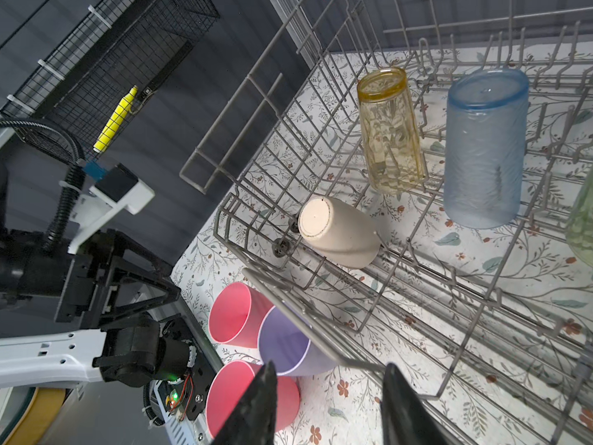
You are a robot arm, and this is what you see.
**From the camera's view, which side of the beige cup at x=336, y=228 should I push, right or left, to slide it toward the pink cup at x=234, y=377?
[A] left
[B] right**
[B]

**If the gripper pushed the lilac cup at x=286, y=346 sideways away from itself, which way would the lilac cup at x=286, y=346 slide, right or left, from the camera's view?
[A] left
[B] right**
[A]

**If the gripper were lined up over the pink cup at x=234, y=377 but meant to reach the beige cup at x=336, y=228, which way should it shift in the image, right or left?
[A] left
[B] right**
[B]

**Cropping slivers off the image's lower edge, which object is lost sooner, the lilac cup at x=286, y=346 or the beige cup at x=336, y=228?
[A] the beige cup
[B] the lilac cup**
[B]

